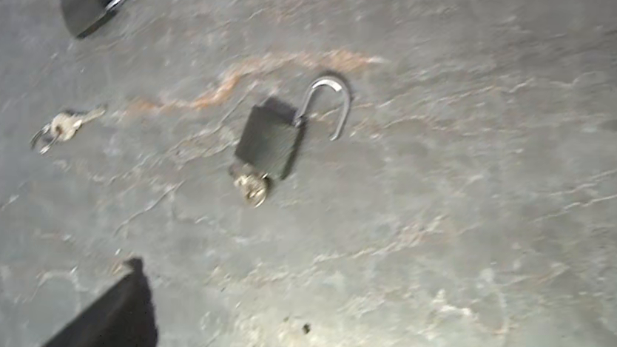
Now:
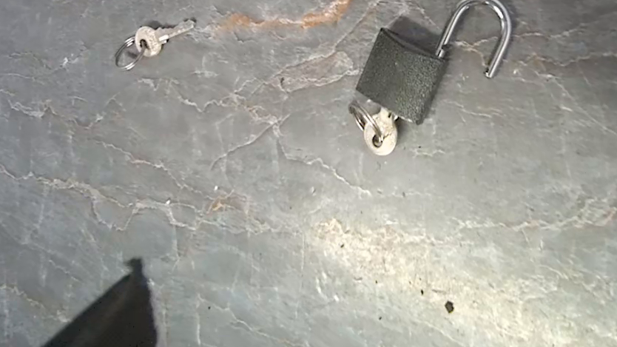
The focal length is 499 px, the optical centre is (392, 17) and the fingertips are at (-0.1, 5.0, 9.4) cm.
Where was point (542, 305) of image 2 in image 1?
[374, 316]
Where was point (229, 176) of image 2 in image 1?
[129, 240]
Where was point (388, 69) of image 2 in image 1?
[257, 138]
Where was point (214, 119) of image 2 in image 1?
[118, 191]
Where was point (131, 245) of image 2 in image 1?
[36, 314]
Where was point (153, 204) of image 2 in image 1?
[59, 273]
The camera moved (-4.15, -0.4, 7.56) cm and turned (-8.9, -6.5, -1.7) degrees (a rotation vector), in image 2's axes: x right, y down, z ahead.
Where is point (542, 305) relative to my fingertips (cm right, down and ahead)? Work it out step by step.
Same point in image 1: (374, 316)
Lens distortion: small
Without the rotation = (374, 316) rotated by (8.9, 6.5, 1.7) degrees = (423, 219)
Disparity in x = 423 - 542 = -119 px
Pixels from centre = 423 - 392 = 31 px
Depth = (focal length * move right - pixels from centre * move ahead) / disparity = (499 * (-4.15) - 31 * 7.56) / (-119) = (-2070.85 - 234.36) / (-119) = -2305.21 / (-119) = 19.4 cm
Right of the camera: about 5.8 cm
Down from the camera: about 10.6 cm
From the fingertips = (right, down, depth) - fingertips = (5.8, 10.6, 19.4) - (-0.1, 5.0, 9.4) = (5.9, 5.6, 10.0) cm
Would the fingertips close on that exact spot? no
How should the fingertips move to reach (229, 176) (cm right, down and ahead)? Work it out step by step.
Same point in image 1: (129, 240)
Lens distortion: small, but non-square pixels can throw off triangulation
Depth by eye: about 25.4 cm
Right of the camera: about -8.3 cm
Down from the camera: about 7.6 cm
From the fingertips = (right, down, depth) - fingertips = (-8.3, 7.6, 25.4) - (-0.1, 5.0, 9.4) = (-8.2, 2.6, 16.0) cm
Would the fingertips close on that exact spot? no
